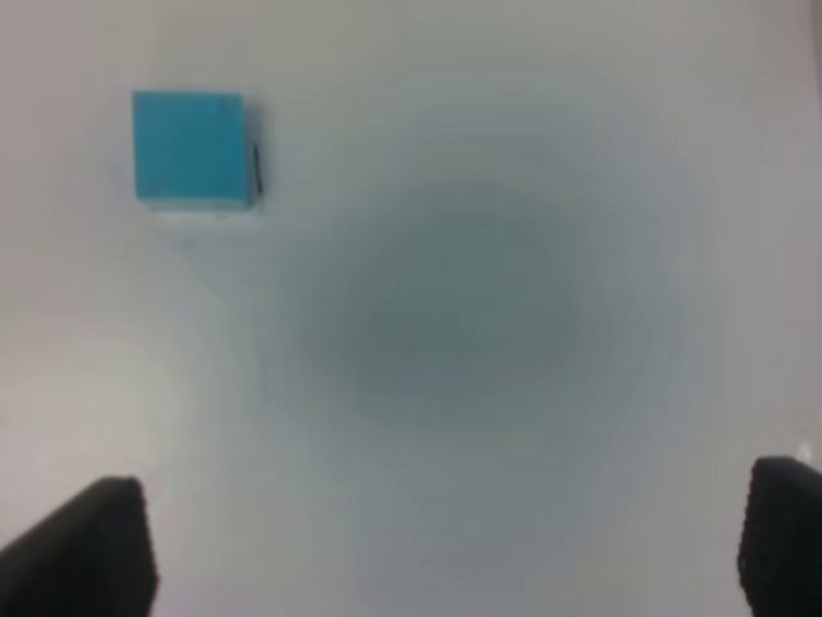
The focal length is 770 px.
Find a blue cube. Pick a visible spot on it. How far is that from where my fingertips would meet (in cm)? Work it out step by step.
Where the fingertips would meet: at (438, 512), depth ≈ 12.0 cm
Blue cube: at (190, 147), depth ≈ 29.5 cm
Ahead = object depth - fingertip depth = 29.5 - 12.0 = 17.5 cm
Right of the fingertips ≈ -8.7 cm
Down from the fingertips ≈ -9.4 cm
Total distance = √(ahead² + right² + down²) = √(17.5² + (-8.7)² + (-9.4)²) = 21.7 cm
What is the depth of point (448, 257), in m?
0.35
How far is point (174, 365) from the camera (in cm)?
32.9
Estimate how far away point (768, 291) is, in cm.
37.4
